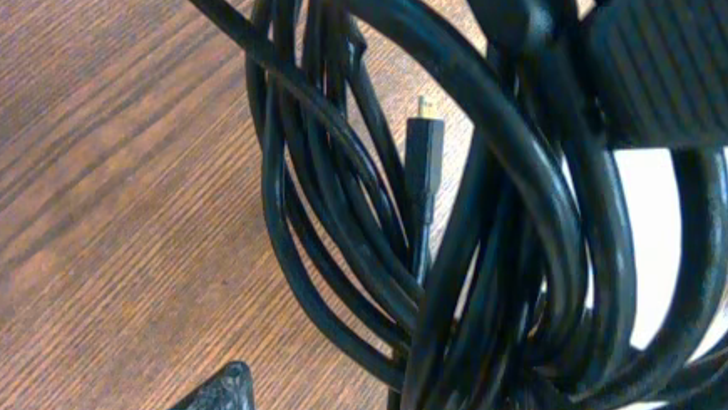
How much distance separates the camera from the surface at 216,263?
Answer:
21.0 cm.
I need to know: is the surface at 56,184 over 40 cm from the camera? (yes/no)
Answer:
No.
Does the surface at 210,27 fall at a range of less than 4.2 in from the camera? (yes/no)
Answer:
No.
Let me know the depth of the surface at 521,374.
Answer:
9.0 cm.
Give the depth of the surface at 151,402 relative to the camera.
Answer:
19.5 cm.
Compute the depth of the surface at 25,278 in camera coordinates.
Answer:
19.5 cm.
